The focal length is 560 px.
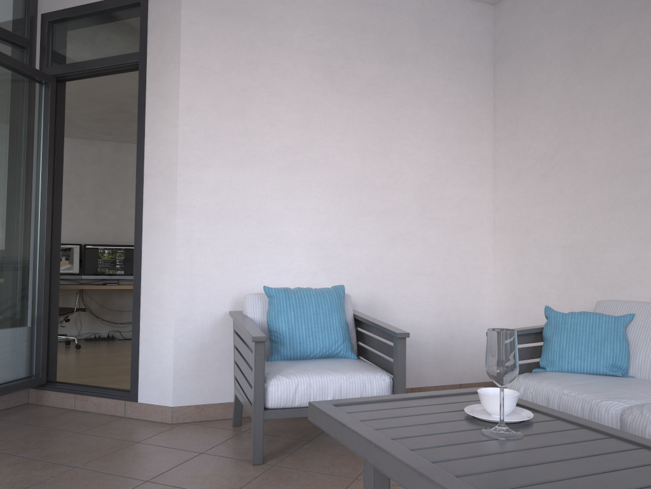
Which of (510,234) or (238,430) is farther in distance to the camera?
(510,234)

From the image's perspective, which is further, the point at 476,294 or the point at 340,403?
the point at 476,294

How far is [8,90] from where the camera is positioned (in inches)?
134

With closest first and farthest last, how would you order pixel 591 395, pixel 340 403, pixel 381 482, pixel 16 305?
1. pixel 381 482
2. pixel 340 403
3. pixel 591 395
4. pixel 16 305

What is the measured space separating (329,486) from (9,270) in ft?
7.72

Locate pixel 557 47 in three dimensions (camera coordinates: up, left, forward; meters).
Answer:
(1.27, -1.50, 3.64)

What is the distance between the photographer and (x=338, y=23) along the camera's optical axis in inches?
148

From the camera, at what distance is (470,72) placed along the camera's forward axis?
4144mm

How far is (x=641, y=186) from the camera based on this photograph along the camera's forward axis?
120 inches

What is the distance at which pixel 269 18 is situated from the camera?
3567mm

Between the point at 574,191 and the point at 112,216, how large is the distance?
6.14 m

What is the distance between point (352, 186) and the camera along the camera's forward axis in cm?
375

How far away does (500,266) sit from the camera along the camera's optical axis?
13.4 feet

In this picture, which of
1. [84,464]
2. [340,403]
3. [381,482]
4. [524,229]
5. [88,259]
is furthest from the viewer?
[88,259]

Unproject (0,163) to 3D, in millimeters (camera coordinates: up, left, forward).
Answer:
(480, 1923, 3341)

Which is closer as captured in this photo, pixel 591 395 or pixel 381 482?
pixel 381 482

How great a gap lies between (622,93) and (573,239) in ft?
2.91

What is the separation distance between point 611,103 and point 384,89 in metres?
1.41

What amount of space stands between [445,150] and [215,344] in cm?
209

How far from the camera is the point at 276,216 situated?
11.6 ft

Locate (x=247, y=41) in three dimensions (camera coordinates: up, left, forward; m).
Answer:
(1.26, 0.48, 3.51)

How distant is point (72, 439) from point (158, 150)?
5.48ft

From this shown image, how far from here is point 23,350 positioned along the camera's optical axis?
3.52 meters
